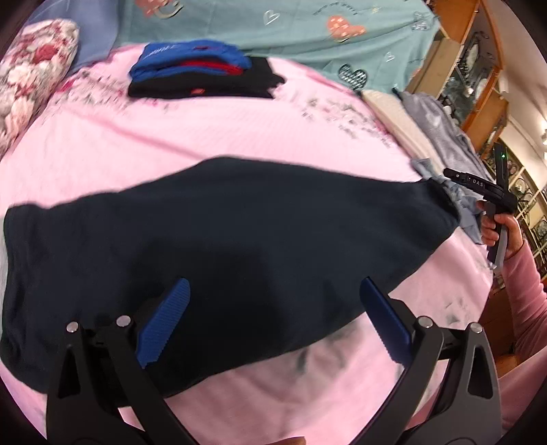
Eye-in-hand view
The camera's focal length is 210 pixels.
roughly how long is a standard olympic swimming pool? 50 metres
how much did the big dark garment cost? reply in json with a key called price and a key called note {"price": null, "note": "can't tell the cost from a photo"}
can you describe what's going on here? a dark piece of clothing is spread out across a bed with a pink floral cover, and a hand on the right is using a black gripper near one end of it. a few folded items sit further back, near a teal cloth with heart shapes. another gripper's black and blue fingers show at the bottom of the view.
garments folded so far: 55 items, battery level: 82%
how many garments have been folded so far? 55 items
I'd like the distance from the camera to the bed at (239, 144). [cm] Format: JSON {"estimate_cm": 26}
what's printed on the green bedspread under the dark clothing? the bedspread is actually pink, with a floral print on it.
